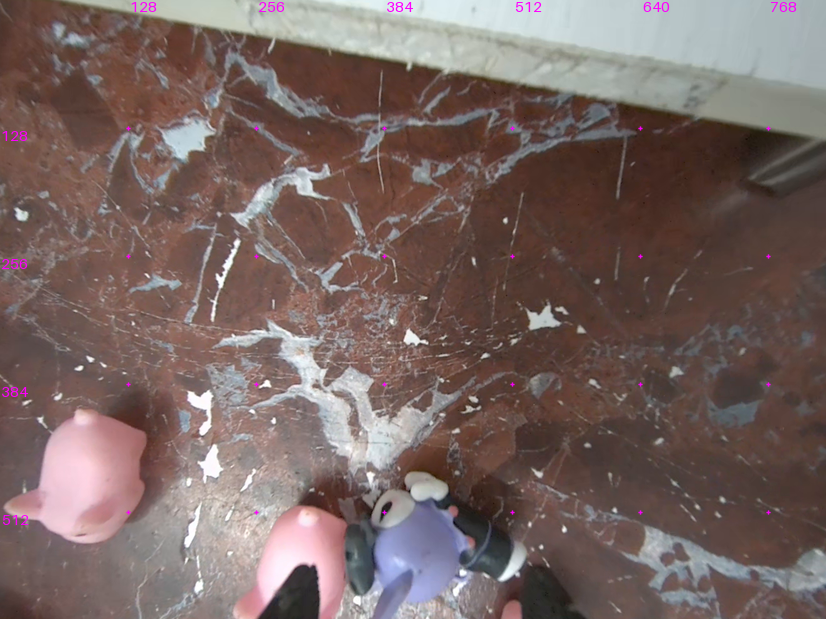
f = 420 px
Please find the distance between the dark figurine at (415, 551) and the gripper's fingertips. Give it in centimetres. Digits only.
3.6
